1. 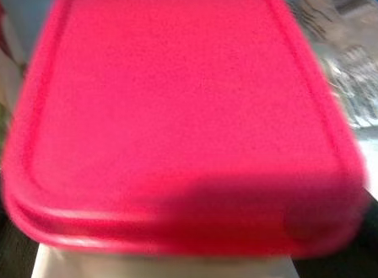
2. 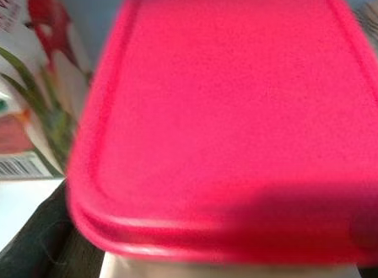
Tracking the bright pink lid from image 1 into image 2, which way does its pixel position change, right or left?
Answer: right
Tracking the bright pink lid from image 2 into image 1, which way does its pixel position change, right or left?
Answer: left
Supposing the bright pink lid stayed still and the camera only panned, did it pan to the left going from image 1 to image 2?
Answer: yes
